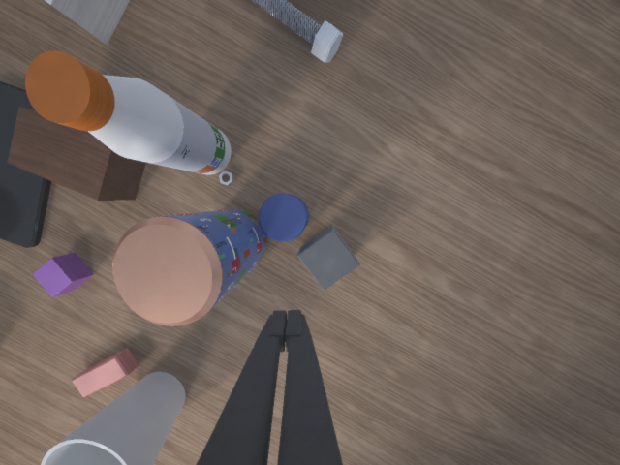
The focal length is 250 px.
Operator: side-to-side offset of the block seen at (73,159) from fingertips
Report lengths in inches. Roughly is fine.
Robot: 8 left
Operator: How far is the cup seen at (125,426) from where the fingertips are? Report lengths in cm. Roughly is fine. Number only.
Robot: 22
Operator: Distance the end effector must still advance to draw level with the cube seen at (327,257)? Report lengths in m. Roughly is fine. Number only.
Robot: 0.10
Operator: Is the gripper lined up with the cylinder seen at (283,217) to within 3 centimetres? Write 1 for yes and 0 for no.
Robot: 1
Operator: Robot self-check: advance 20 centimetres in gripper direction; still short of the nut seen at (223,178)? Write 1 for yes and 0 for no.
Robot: 0
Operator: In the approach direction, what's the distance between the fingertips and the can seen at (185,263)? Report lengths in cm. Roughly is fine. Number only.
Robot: 3
